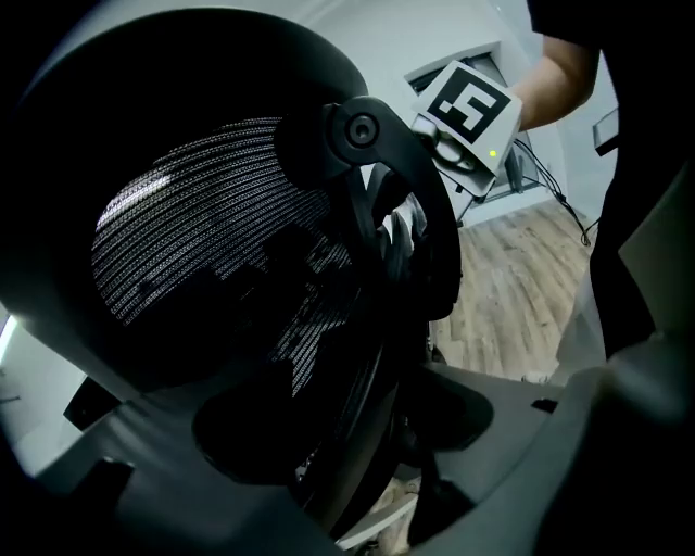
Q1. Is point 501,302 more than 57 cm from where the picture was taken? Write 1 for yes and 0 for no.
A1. 1

